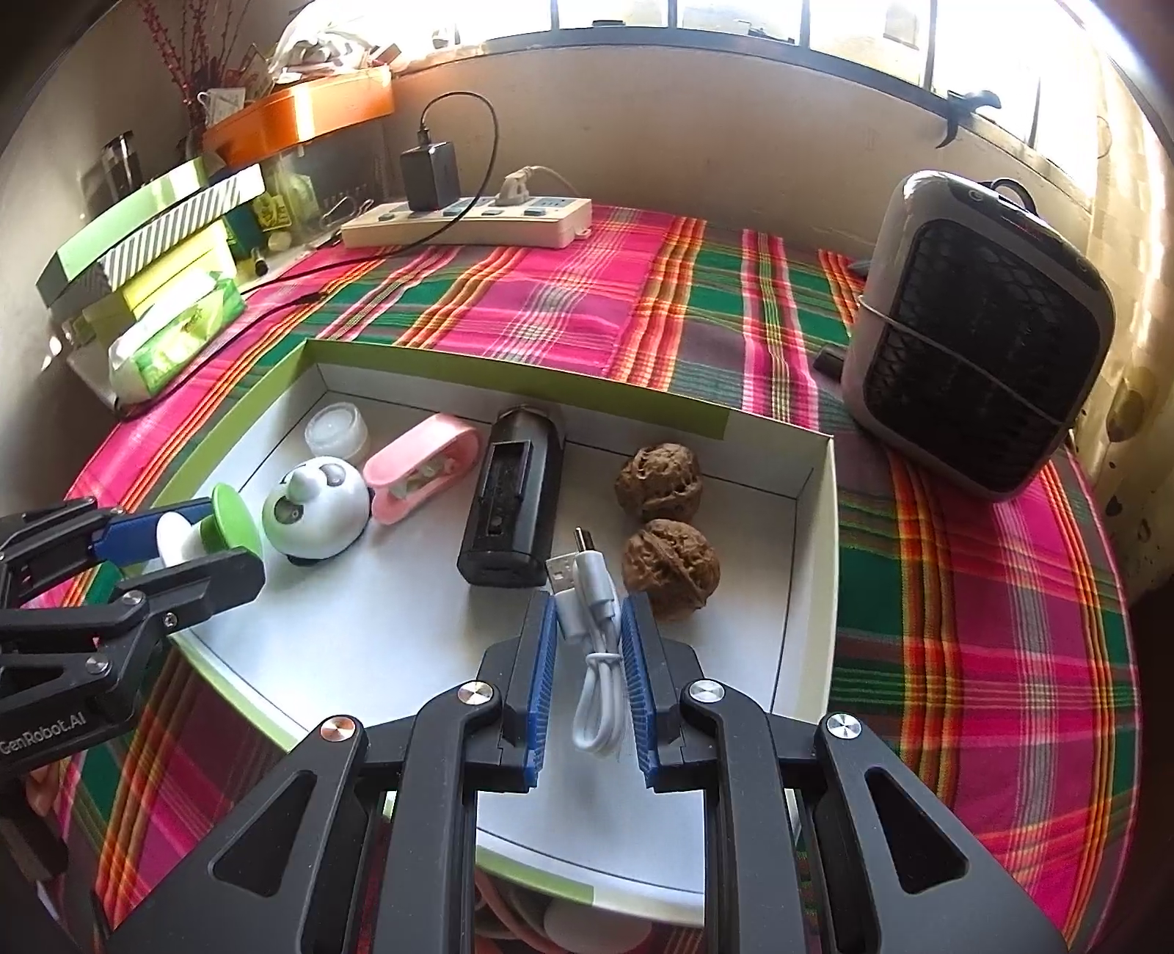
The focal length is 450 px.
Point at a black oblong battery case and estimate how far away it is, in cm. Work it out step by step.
Position in the image: (513, 505)
Opposite edges: (476, 492), (557, 507)
Apparent size = √((557 − 476)² + (507 − 492)²) = 82 px
True size ≈ 2.7 cm
Distance from the camera = focal length × true size / apparent size = 450 × 2.7 / 82 = 14.8 cm
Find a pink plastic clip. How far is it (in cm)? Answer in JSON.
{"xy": [422, 466], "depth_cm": 15.5}
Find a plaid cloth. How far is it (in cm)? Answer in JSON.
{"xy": [587, 293], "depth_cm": 26.7}
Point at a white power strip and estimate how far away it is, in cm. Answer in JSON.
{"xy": [469, 219], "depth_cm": 32.5}
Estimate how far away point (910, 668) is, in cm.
11.9
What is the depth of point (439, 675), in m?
0.12
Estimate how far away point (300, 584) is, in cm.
14.3
